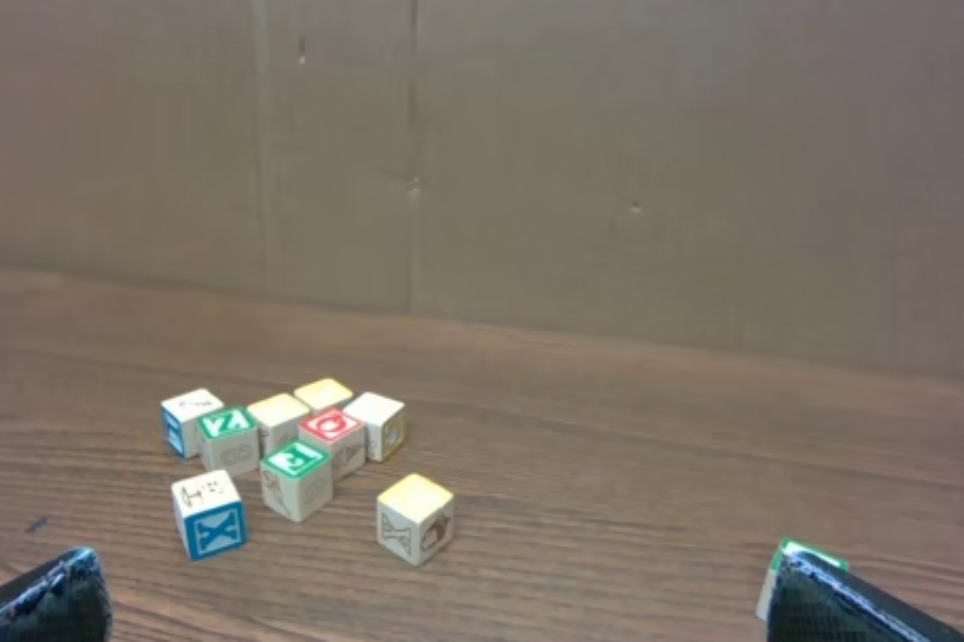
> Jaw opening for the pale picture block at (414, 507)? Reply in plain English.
Looks like 1.6 inches.
